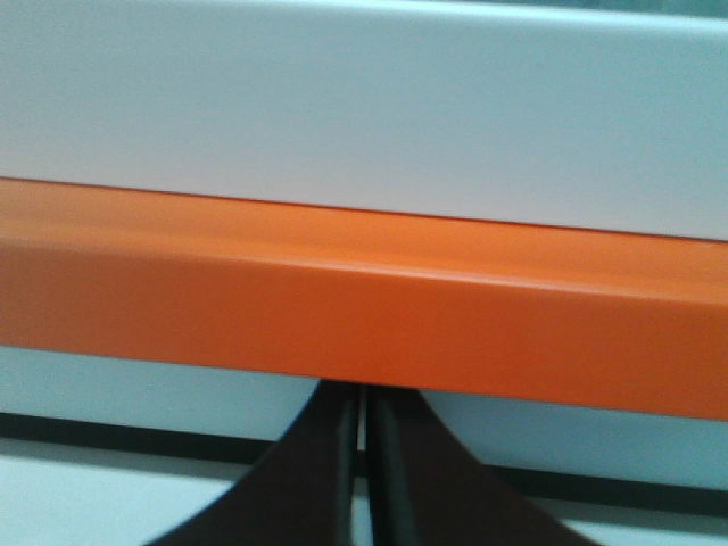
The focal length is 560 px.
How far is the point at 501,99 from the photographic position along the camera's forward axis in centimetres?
9.1

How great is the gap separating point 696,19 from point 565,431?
9.0 centimetres

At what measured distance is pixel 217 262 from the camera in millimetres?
88

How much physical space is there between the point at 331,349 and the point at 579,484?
87mm

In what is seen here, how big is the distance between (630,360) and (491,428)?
0.182ft

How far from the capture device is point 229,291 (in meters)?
0.09

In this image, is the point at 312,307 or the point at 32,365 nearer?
the point at 312,307

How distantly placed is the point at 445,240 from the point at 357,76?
31 mm

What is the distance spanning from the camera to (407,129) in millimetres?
95

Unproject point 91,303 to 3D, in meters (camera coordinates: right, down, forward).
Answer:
(-0.044, 0.008, 0.092)

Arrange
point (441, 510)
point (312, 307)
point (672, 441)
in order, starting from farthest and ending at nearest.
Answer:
point (672, 441), point (312, 307), point (441, 510)

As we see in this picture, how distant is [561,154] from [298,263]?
0.156 ft

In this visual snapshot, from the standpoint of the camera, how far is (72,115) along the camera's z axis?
4.06 inches

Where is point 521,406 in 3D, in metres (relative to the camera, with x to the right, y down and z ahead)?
(0.036, 0.035, 0.131)

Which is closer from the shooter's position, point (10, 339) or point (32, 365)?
point (10, 339)

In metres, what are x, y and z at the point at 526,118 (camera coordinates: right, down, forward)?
(0.027, -0.022, 0.093)

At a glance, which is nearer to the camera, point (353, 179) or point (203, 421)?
point (353, 179)

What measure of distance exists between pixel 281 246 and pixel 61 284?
0.119ft

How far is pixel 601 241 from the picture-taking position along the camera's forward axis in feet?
0.32

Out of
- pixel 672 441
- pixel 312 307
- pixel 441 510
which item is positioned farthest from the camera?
pixel 672 441

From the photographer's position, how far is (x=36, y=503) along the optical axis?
13.5cm

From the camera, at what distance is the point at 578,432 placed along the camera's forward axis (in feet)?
0.43

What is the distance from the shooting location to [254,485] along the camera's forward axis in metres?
0.07
